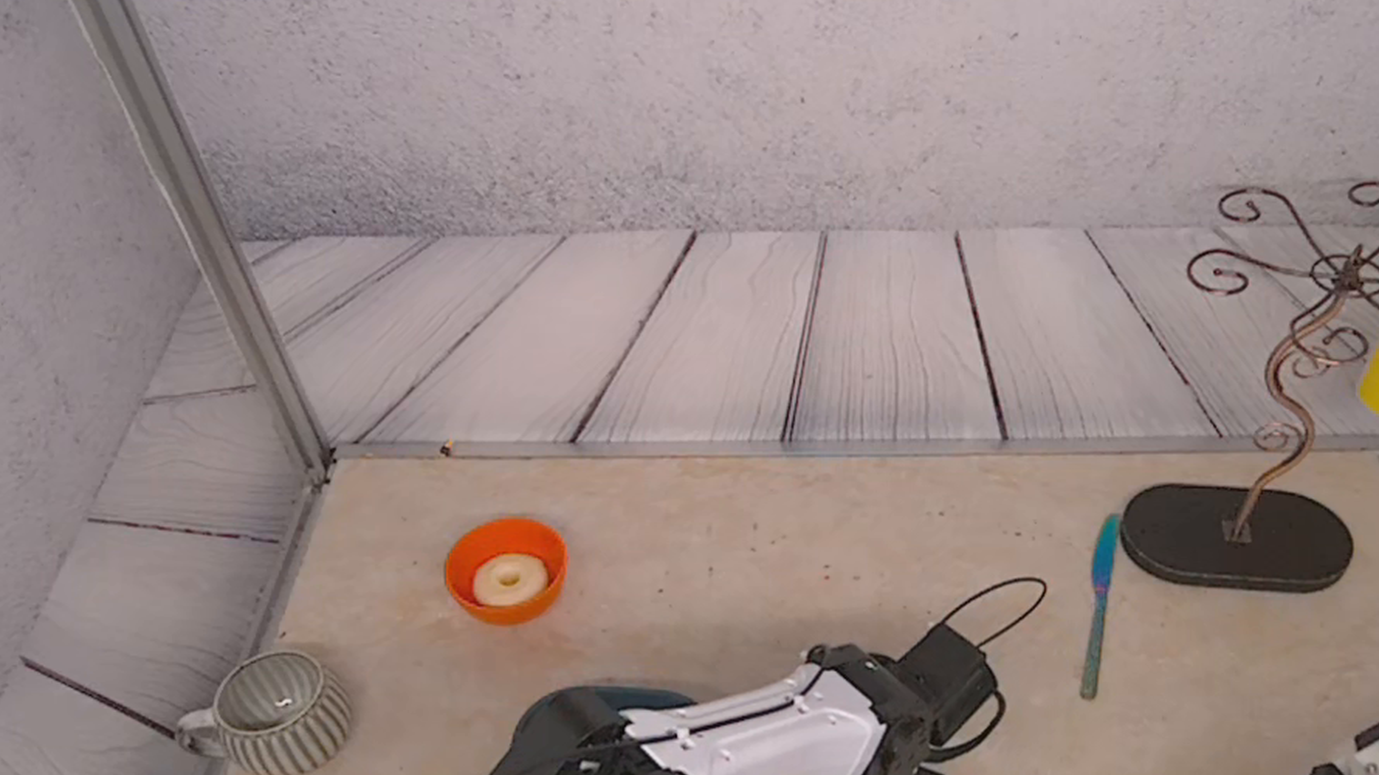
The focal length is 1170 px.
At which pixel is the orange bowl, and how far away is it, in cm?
(504, 572), 108.3 cm
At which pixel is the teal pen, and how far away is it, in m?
(1107, 555), 1.142 m
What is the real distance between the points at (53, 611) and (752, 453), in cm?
65.0
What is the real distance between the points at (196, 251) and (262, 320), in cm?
9.6
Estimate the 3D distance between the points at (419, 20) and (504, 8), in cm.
7.0
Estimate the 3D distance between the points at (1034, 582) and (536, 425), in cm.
63.2
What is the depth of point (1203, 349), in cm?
118.9
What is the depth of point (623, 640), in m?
1.084
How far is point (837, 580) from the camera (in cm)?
112.4
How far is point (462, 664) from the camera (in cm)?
106.6
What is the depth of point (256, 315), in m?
1.121
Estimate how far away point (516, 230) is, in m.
1.079
